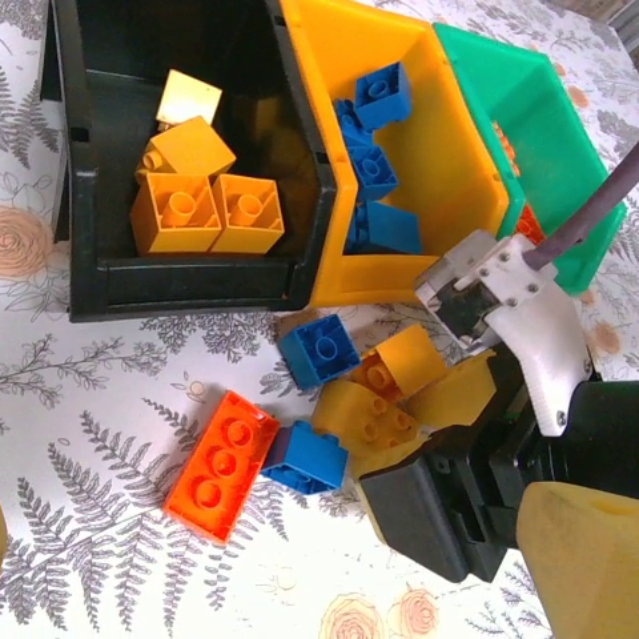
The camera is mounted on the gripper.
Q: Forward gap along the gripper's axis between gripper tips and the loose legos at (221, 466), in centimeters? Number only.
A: 12
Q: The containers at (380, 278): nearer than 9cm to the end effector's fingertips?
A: no
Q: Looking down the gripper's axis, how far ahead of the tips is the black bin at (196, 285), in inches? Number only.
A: 6
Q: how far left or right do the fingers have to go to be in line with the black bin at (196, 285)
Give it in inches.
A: left by 1
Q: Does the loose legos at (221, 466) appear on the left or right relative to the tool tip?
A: left
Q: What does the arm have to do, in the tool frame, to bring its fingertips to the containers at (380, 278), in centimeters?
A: right by 7, then down by 3, then forward by 20
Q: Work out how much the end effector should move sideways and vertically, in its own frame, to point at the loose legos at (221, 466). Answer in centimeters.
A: left by 2, then down by 10
